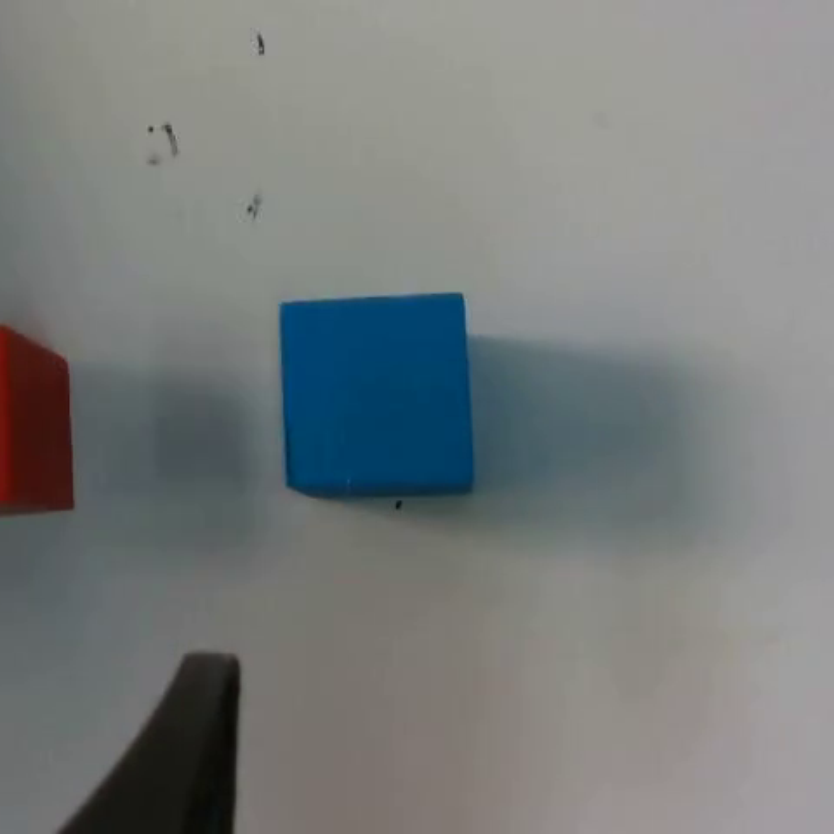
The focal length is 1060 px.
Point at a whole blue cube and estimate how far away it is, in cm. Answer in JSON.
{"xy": [376, 391], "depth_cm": 27.6}
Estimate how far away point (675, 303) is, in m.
0.32
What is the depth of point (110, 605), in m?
0.33
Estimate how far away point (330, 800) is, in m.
0.31
